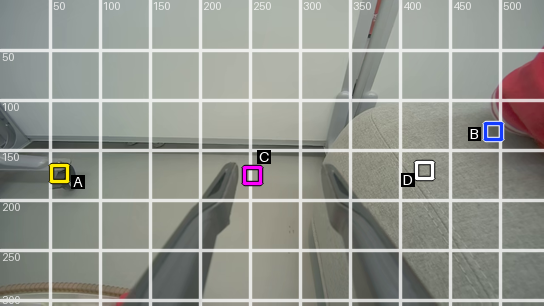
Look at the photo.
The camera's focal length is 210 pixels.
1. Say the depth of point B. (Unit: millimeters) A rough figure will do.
Close to 188 millimeters.
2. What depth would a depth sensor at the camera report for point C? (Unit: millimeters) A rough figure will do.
653 millimeters from the camera.
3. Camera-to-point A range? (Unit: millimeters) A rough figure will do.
The camera is 553 millimeters from point A.
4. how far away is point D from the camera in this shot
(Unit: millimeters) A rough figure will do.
Estimated at 181 millimeters.
